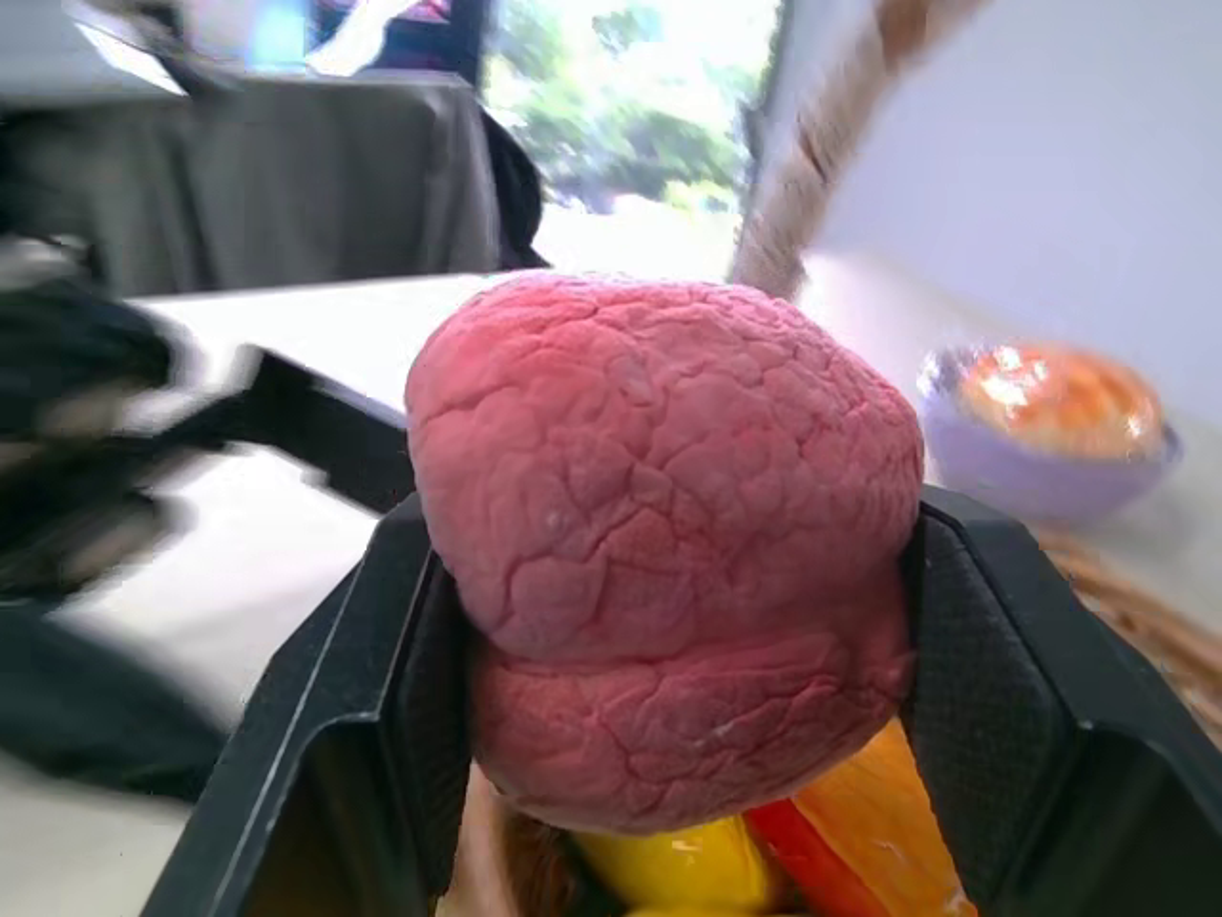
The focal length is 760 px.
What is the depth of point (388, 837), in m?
0.06
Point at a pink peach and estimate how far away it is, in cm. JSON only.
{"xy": [659, 545], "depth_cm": 6.8}
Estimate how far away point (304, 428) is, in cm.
17.0
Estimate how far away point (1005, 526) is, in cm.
7.7
